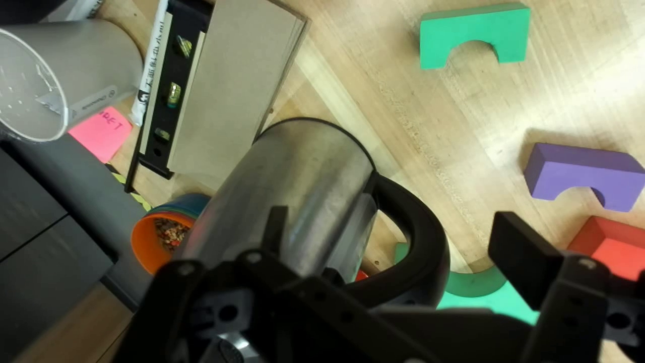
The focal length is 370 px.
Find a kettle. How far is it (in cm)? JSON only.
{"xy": [305, 177], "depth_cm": 31.0}
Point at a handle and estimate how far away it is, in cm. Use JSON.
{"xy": [410, 284], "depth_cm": 23.3}
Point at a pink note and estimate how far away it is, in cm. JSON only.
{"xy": [102, 132], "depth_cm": 47.3}
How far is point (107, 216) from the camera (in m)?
2.18
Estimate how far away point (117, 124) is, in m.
0.46
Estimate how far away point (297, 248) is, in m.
0.26
